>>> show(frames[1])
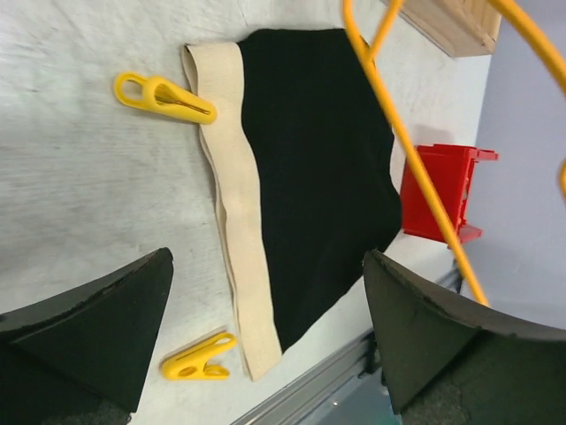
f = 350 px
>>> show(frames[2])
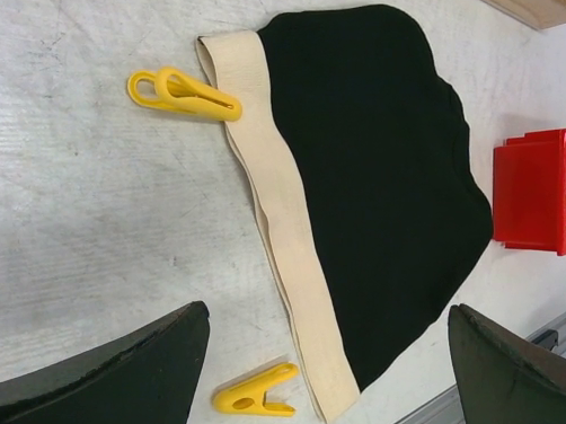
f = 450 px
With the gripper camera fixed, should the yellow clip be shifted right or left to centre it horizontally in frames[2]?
right
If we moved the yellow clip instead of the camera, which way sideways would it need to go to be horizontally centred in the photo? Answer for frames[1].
right
